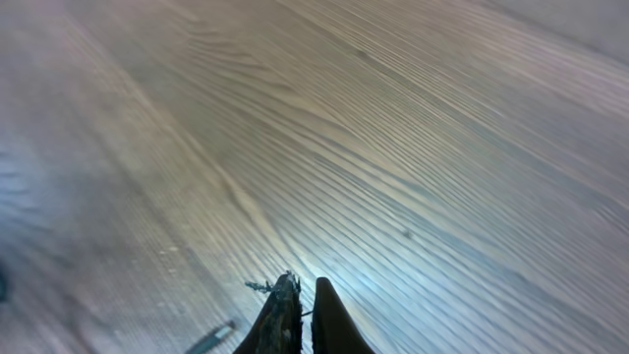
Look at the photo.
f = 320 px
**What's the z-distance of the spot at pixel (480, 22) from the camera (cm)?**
37.8 cm.

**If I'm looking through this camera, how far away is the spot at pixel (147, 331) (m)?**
0.270 m.

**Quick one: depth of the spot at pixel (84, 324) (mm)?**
279 mm.

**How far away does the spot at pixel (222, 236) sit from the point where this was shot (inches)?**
11.8 in.

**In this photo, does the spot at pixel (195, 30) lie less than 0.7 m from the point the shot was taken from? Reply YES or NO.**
YES.

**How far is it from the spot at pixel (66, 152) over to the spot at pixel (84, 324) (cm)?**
19.2 cm.

